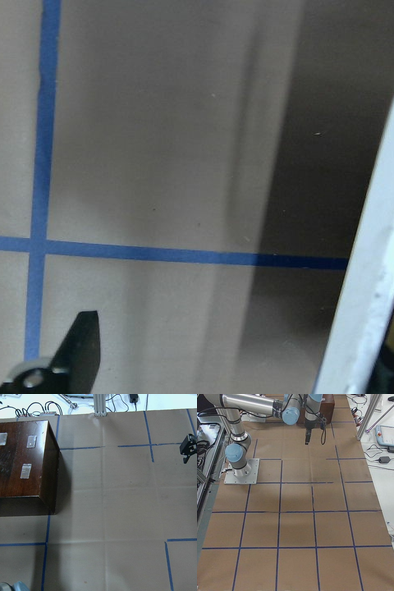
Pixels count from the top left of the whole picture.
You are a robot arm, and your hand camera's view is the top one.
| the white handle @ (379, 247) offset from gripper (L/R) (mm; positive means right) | 49 |
